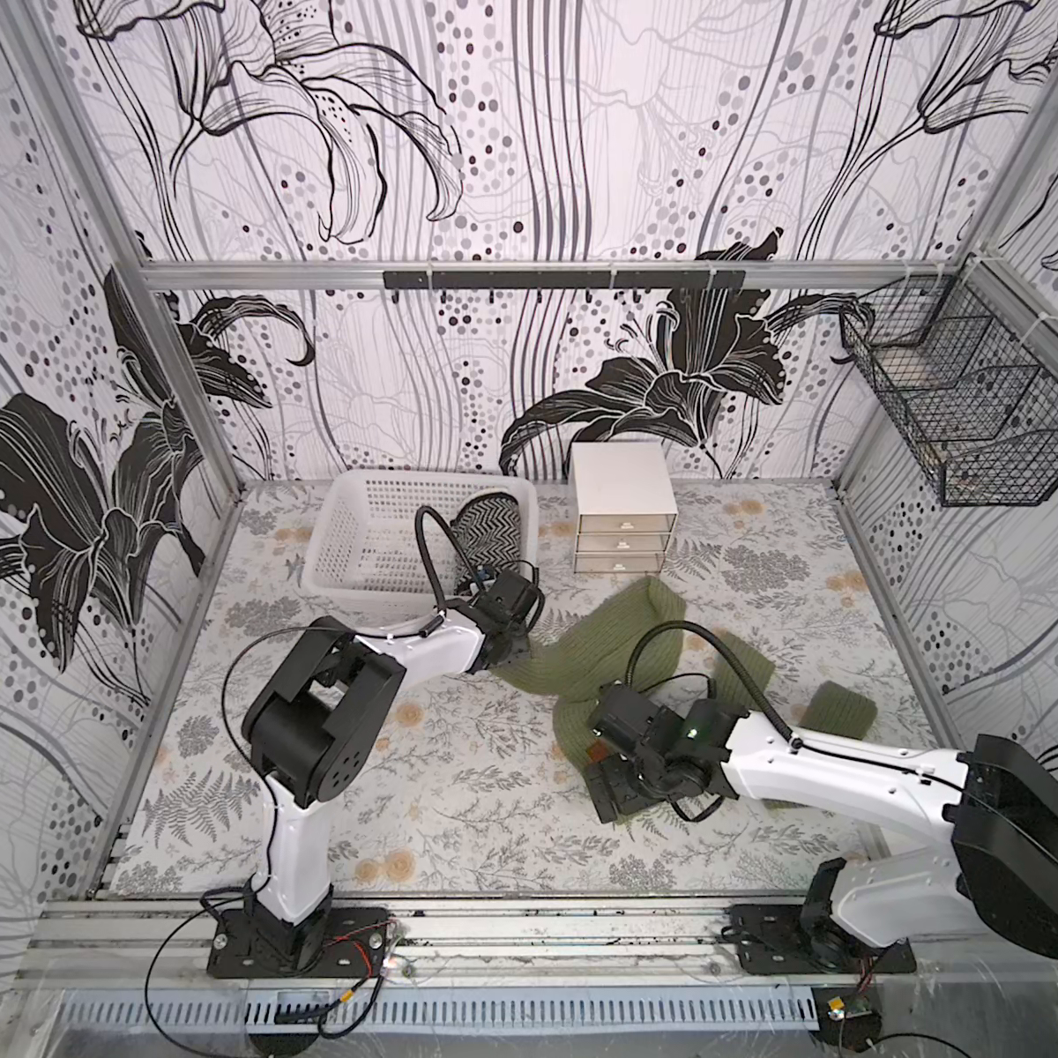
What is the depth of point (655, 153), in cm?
83.2
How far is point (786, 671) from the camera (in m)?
0.979
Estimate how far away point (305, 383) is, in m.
1.104
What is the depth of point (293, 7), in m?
0.709
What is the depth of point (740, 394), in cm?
112.8
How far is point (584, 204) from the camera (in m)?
0.884
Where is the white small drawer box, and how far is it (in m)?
(625, 498), 1.020 m
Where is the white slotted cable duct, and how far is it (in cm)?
(474, 1011), 71.5 cm
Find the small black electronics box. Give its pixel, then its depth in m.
(845, 1015), 0.728 m
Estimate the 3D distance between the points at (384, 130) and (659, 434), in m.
0.659
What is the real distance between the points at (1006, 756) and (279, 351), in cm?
104.9
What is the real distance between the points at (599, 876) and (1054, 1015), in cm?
51.4
